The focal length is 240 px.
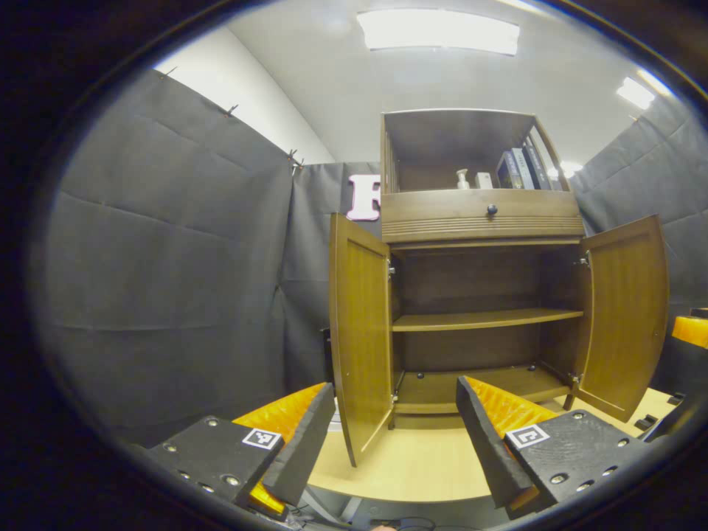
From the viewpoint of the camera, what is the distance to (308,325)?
117.7 centimetres

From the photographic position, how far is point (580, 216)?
434 mm

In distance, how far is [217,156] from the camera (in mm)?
840

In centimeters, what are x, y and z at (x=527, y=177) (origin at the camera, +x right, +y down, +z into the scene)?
(61.0, -37.4, 62.7)

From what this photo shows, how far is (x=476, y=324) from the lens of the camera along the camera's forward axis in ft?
1.698

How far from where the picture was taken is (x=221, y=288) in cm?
84.8

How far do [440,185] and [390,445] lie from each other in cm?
117.2

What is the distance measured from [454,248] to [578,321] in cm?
47.8

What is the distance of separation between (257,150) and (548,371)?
1.829 metres

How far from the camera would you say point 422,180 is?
3.370ft

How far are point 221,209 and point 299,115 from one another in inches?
85.14

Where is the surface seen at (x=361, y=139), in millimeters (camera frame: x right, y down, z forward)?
(24, -1890, 2732)

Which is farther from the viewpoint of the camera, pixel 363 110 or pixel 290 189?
pixel 363 110

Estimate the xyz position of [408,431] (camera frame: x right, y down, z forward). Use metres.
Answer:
(0.137, 0.577, 0.537)

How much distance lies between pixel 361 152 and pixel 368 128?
21.81 inches

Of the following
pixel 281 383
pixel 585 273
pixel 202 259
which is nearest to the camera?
pixel 585 273

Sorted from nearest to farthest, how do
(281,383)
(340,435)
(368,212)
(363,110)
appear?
(340,435)
(281,383)
(368,212)
(363,110)

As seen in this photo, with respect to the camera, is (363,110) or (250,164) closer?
(250,164)

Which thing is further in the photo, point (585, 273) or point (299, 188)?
point (299, 188)

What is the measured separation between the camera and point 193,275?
73.2 cm

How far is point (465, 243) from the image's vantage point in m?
0.559

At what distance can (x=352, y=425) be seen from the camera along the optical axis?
34.2 centimetres

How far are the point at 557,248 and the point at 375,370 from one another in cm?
69.8
